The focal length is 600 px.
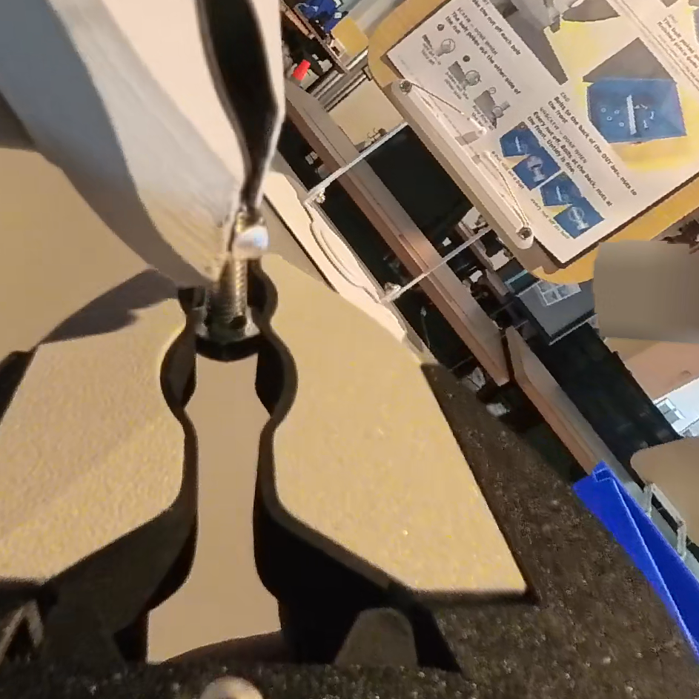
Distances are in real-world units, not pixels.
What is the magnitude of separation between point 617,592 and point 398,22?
66.3cm

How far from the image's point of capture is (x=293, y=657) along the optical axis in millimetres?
225

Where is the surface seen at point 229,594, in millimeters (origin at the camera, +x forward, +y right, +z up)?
(215, -46, -86)

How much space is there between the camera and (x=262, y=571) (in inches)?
3.12

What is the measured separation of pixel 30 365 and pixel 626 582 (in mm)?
80

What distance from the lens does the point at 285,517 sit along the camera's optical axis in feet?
0.233

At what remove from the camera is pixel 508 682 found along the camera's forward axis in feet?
0.202

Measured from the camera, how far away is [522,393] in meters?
2.020

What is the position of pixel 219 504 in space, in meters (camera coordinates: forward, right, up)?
(0.238, -0.055, -0.061)

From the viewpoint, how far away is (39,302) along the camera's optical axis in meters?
0.208

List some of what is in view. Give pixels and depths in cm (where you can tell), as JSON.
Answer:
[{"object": "nut", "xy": [224, 344], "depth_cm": 10.9}, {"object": "threaded shaft", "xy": [227, 290]}, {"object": "instruction sheet", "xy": [632, 47], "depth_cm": 63.3}]

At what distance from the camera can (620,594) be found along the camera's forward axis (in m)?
0.072

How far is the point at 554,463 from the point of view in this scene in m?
1.910
